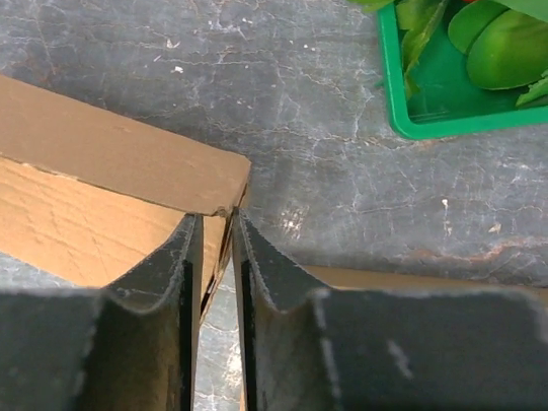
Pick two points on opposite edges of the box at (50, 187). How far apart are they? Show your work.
Physical size ~ 8.6 cm
Edge pixels: (26, 261), (79, 102)
Size in pixels = sqrt((79 - 26)**2 + (261 - 102)**2) = 168 px
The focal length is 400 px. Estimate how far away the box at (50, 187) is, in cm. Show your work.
Distance from the camera = focal length * physical size / size in pixels = 400 * 8.6 / 168 = 20.5 cm
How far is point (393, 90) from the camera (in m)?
0.289
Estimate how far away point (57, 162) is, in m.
0.171
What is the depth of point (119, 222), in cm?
18.7
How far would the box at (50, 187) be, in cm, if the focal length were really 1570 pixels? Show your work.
Distance from the camera = focal length * physical size / size in pixels = 1570 * 8.6 / 168 = 80.4 cm
